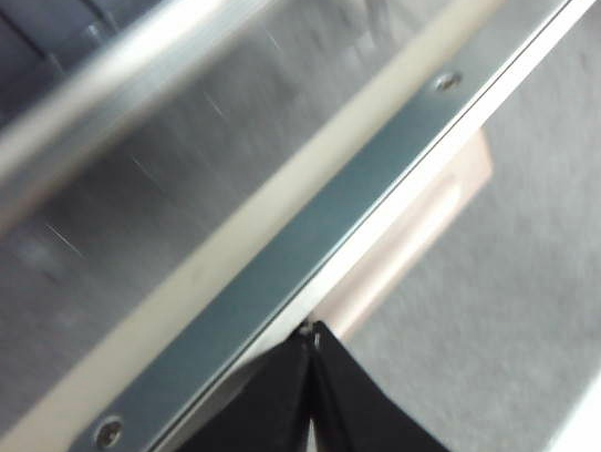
Question: How far back is the point at (545, 287) relative to the point at (20, 161), as seen by the camera?
[1] 0.6 cm [2] 1.2 cm [3] 2.2 cm [4] 4.1 cm
Answer: 4

Question: Which has more distance from the camera: the point at (442, 306) or the point at (145, 440)?
[1] the point at (145, 440) [2] the point at (442, 306)
Answer: 2

Question: How much more distant from the viewpoint is the point at (110, 89) than the point at (503, 81)?
[1] 7.2 cm [2] 14.9 cm
Answer: 2

Question: How far do you reckon the point at (110, 89) is from the point at (503, 81)?
[1] 6.6 cm [2] 14.7 cm [3] 9.9 cm [4] 21.8 cm
Answer: 4

Question: Can you tell how far the point at (28, 447) is from the camera?
[1] 13.5 cm [2] 20.2 cm
Answer: 1

